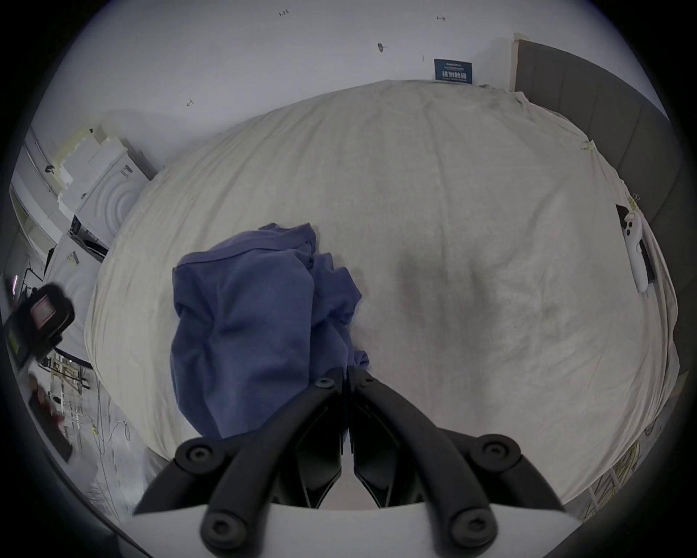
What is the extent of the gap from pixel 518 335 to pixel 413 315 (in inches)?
4.23

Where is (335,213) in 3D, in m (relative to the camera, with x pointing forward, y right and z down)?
(0.249, -0.016, -0.082)

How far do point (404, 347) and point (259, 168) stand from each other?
0.41 meters

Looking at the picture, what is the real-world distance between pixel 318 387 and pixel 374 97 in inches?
28.13

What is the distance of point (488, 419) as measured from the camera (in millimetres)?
123

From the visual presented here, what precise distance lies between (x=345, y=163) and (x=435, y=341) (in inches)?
11.14

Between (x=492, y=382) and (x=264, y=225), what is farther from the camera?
(x=264, y=225)

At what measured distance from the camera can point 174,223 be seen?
0.35 metres

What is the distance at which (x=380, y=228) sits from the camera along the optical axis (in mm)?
226

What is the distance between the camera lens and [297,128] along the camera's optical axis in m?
0.42

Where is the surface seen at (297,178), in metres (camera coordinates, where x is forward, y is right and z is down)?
(0.303, -0.084, -0.164)

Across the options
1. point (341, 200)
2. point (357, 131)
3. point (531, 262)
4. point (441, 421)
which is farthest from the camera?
point (357, 131)

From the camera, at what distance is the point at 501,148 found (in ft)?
0.82

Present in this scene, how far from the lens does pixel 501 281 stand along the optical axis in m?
0.17

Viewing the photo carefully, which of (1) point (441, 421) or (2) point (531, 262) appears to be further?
(2) point (531, 262)

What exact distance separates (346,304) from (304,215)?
144mm

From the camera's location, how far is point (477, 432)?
0.12m

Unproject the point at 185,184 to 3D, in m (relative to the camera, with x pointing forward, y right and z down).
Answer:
(0.466, -0.510, -0.297)

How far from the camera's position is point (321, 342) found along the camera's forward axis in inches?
6.23

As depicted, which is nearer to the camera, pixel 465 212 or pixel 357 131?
pixel 465 212

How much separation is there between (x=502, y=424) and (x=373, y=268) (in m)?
0.20

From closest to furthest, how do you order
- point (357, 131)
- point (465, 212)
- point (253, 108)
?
point (465, 212) < point (357, 131) < point (253, 108)

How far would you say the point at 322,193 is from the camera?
0.27 meters
